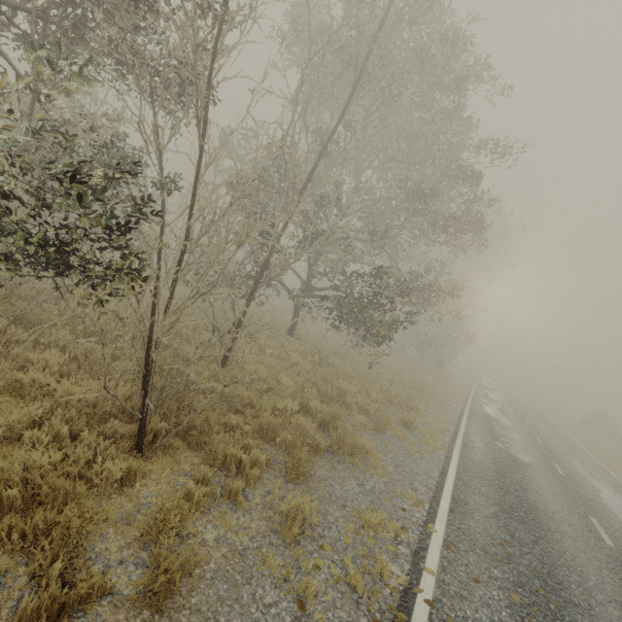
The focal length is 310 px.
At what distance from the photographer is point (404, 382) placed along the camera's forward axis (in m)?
18.2

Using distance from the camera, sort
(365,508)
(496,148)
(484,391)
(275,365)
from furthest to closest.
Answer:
(484,391) → (496,148) → (275,365) → (365,508)

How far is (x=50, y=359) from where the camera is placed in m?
5.64

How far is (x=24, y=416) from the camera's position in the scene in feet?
14.9

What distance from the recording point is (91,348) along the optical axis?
6840mm

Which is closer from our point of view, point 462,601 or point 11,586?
point 11,586

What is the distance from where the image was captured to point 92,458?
429cm

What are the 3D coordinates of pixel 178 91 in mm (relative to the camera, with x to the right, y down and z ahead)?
(-2721, -4495, 6379)

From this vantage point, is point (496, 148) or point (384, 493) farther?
point (496, 148)

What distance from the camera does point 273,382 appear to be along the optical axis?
31.0 feet

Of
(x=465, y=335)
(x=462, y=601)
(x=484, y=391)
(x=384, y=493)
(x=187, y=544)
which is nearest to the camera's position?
(x=187, y=544)

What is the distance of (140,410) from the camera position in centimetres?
528

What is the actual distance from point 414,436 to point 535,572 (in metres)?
4.98

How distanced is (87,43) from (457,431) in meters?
15.5

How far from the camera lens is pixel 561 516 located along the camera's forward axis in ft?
26.2

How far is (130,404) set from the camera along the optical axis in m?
5.58

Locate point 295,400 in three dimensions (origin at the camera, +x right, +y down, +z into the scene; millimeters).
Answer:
(-380, 2271, 7855)

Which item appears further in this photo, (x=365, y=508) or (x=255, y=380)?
(x=255, y=380)

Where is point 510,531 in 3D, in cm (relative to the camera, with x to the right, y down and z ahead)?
(409, 451, 637)

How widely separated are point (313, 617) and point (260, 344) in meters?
9.98

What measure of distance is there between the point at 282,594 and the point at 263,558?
45cm

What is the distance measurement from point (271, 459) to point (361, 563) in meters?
2.02

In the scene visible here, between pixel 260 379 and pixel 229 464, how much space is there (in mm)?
4254
